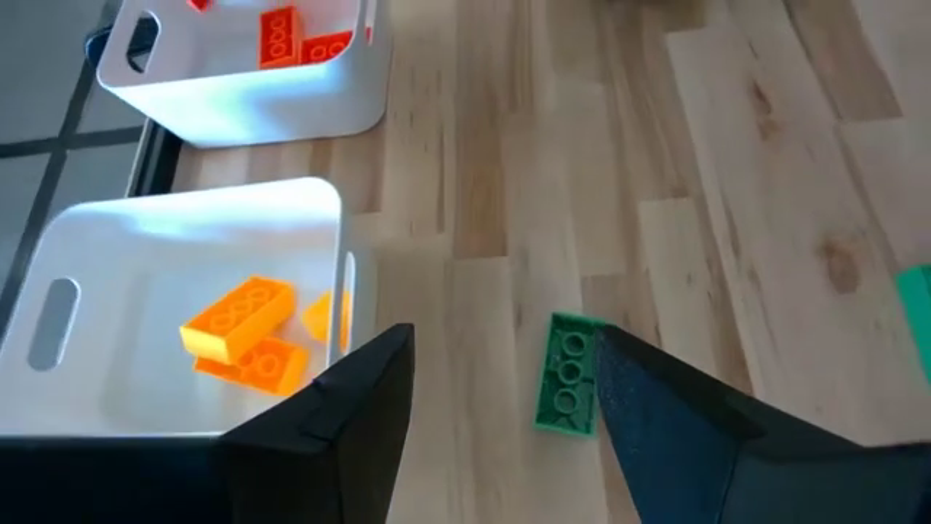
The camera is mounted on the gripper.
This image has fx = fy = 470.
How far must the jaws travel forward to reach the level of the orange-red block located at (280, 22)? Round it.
Approximately 35 cm.
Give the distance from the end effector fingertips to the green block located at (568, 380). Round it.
Approximately 17 cm.
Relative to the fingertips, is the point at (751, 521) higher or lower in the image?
Lower.
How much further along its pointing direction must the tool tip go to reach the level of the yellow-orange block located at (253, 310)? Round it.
Approximately 16 cm.
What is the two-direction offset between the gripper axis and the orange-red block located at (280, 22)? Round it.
17 cm left, 12 cm up.
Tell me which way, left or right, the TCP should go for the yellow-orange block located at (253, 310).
Left.
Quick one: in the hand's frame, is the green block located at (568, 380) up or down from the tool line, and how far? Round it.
9 cm down.
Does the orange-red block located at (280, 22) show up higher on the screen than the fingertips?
Yes.
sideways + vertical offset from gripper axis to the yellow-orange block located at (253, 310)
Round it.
14 cm left, 7 cm down.
